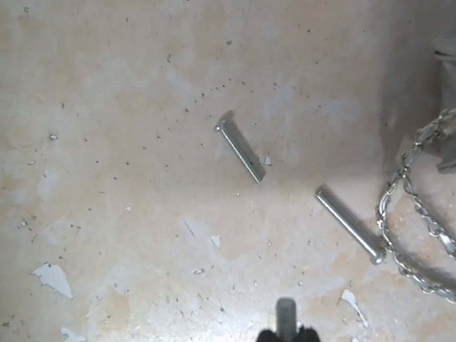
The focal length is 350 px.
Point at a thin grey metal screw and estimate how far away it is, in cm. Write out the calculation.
Pixel: (368, 240)
Opposite edges: (320, 186), (383, 259)
Size in the image = sqrt((383 - 320)^2 + (259 - 186)^2) = 96 px
Real size: about 4.4 cm
Distance = focal length * real size / size in the image = 350 * 4.4 / 96 = 16.0 cm
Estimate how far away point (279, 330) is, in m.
0.089
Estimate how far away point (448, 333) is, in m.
0.174
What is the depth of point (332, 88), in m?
0.168
